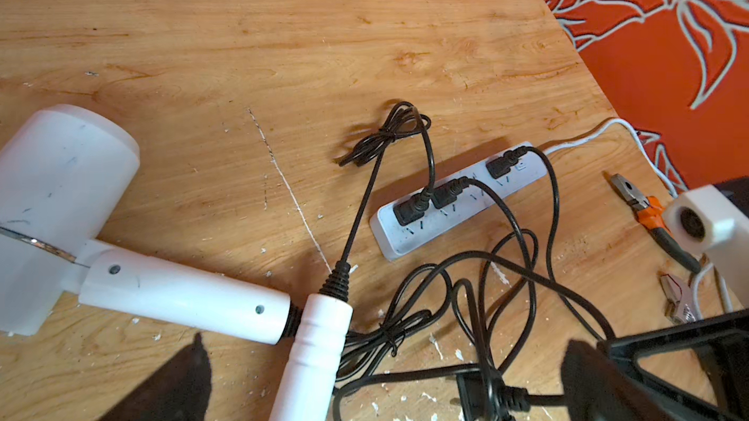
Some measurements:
<question>The gripper needs to line up with the power strip @ 457,204; what side-to-side move does that take? Tell me briefly.</question>
<answer>Close to 7.3 centimeters to the right.</answer>
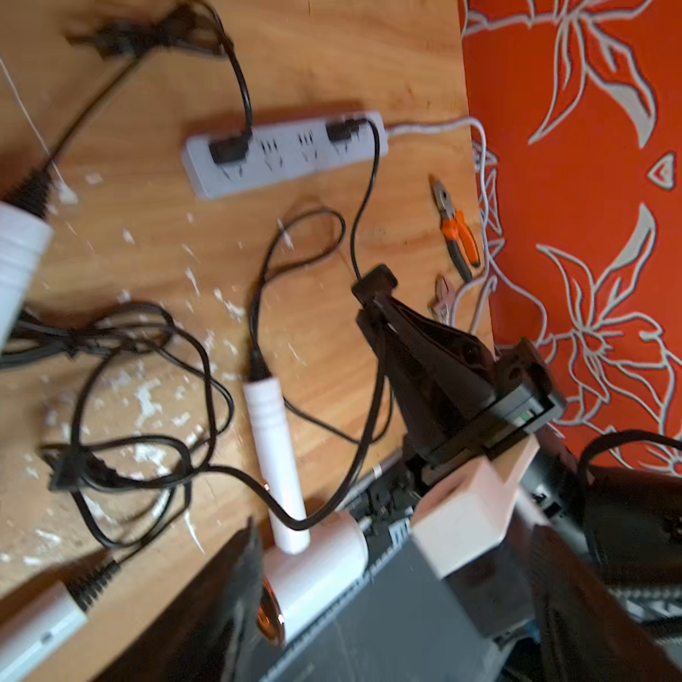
<question>The gripper needs to line up with the power strip @ 283,153; what side-to-side move does that take? Tell me briefly.</question>
<answer>Close to 10.3 centimeters to the left.</answer>
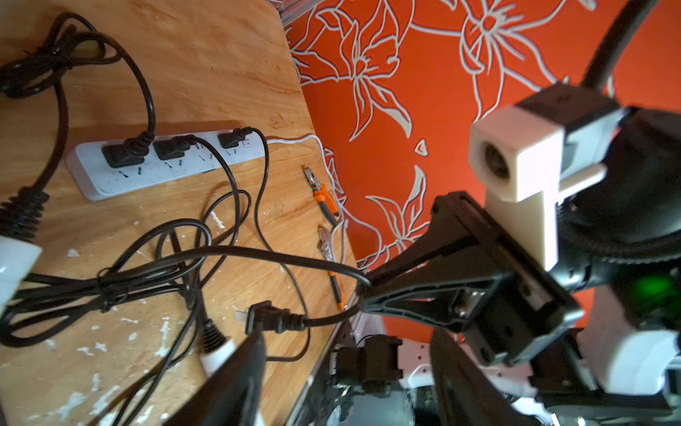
<question>The gripper needs to line up with the white power strip @ 147,176; what side-to-side move does that take? Tell me briefly.</question>
<answer>Close to 19.4 centimeters to the left.</answer>
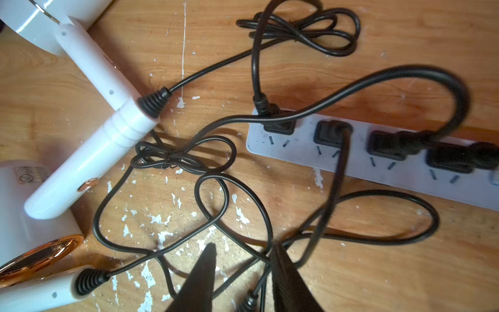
<question>The gripper needs to line up with the strip @ 302,151; what side-to-side move does that take? Tell me briefly.</question>
<answer>Close to 5.1 centimeters to the right.</answer>
